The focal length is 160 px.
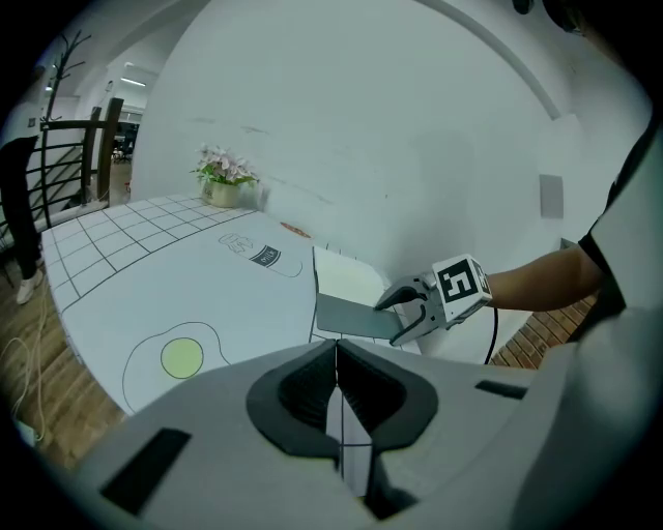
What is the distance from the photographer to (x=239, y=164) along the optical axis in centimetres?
38.7

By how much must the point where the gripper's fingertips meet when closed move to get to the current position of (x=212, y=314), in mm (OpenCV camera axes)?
(-161, 12, 57)

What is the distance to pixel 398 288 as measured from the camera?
301 millimetres

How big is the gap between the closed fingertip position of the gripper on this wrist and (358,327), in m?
0.183

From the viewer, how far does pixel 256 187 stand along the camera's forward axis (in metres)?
0.550

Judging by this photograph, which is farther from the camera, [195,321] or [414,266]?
[414,266]

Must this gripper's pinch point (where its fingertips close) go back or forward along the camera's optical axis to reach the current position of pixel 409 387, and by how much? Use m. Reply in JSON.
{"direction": "back", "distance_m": 0.062}

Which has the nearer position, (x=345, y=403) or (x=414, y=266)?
(x=345, y=403)

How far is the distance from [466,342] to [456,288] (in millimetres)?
889

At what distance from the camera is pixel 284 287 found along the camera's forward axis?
28.0 centimetres

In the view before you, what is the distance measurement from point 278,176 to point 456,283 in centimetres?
62.8

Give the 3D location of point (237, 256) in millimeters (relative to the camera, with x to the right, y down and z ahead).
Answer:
(-191, -14, 288)

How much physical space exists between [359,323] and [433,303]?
139mm

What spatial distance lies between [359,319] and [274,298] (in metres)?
0.167

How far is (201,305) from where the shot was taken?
0.166 meters

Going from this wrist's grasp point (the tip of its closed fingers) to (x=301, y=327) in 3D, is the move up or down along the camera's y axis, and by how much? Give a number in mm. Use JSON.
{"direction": "down", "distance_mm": 43}

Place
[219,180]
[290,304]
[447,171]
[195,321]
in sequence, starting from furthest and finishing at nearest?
[447,171]
[219,180]
[290,304]
[195,321]

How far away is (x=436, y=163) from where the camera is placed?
465mm

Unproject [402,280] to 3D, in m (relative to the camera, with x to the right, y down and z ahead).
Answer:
(0.141, 0.034, 0.300)

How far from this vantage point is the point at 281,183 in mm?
542

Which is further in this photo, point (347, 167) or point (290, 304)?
point (347, 167)

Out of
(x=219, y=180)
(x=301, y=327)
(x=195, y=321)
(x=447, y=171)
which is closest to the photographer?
(x=195, y=321)

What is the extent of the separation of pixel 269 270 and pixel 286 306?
96mm

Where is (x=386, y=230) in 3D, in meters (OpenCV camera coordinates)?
(0.210, -0.128, 0.581)

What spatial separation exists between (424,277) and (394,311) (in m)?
0.169

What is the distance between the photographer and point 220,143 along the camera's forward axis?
0.477 meters

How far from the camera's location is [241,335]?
0.165 m
